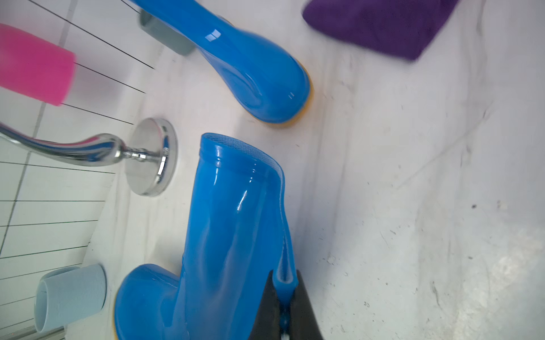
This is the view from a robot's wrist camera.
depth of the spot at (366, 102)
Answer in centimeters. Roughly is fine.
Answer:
Depth: 20 cm.
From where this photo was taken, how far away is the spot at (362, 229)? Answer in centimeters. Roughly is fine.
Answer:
Around 19 cm.
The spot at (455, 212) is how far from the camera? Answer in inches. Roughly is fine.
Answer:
It's about 6 in away.
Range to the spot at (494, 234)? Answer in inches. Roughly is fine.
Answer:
Looks like 6 in.
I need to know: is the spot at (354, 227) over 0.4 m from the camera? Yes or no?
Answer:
No
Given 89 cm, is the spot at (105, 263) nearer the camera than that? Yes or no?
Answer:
Yes
